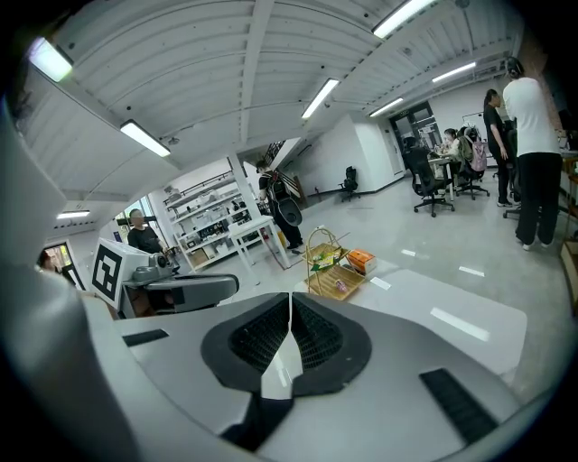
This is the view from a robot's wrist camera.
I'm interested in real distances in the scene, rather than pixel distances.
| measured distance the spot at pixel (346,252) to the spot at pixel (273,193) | 1.57 meters. |
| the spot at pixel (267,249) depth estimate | 2.89 meters. |
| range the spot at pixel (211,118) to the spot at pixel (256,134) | 1.60 meters. |
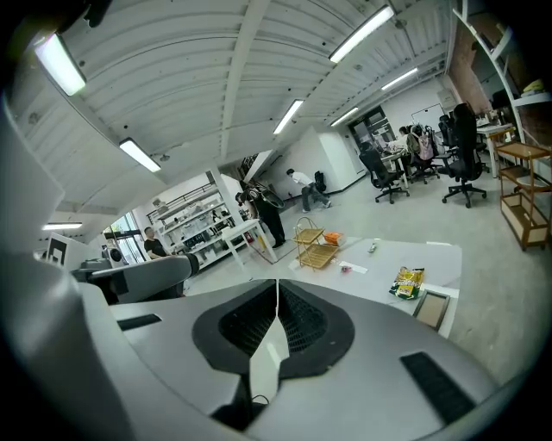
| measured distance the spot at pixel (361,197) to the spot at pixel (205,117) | 3.91 meters. |
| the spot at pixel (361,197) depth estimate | 2.95 meters. |
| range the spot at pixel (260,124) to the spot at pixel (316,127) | 2.45 meters. |
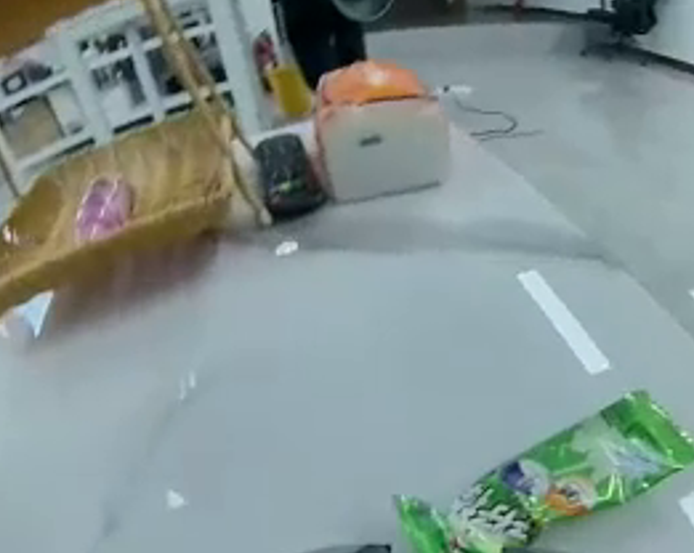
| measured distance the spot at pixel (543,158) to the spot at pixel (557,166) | 0.08 meters. |
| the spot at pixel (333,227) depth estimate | 0.29 meters. |
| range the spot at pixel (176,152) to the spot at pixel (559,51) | 4.32 meters. |
